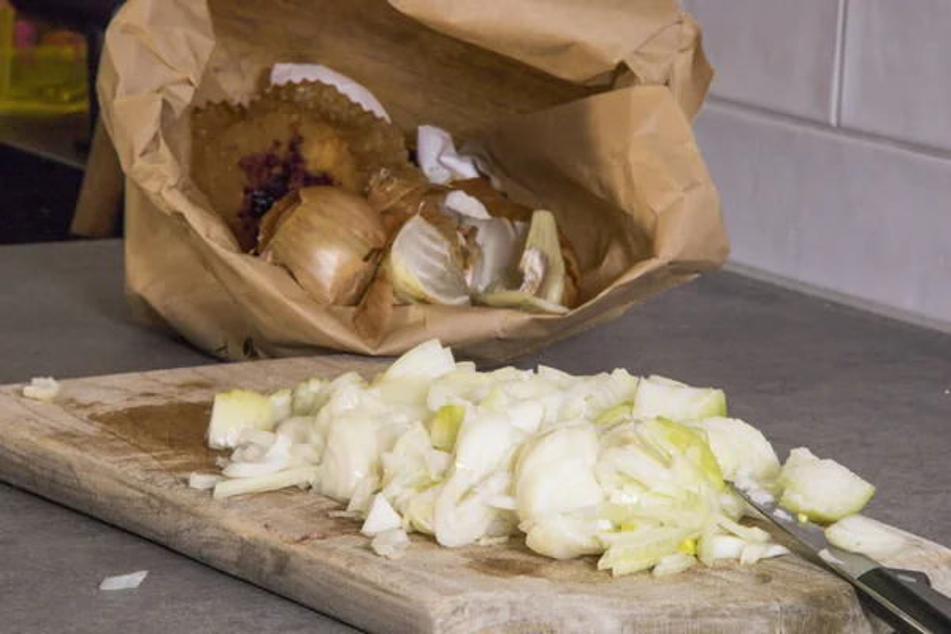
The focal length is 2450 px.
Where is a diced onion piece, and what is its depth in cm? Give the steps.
Position in the image: (267, 482)
Edges: (214, 492), (319, 473)
Apparent size = √((319 - 214)² + (492 - 473)²) = 107 px
True size ≈ 4.7 cm
Distance = focal length · true size / apparent size = 2450 · 4.7 / 107 = 107.6 cm
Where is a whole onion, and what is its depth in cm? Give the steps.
Position in the image: (324, 243)
Edges: (273, 208), (373, 274)
Apparent size = √((373 - 273)² + (274 - 208)²) = 120 px
True size ≈ 6.4 cm
Distance = focal length · true size / apparent size = 2450 · 6.4 / 120 = 130.7 cm
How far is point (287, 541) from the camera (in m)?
1.031
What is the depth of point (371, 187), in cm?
138.2
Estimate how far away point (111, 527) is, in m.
1.113
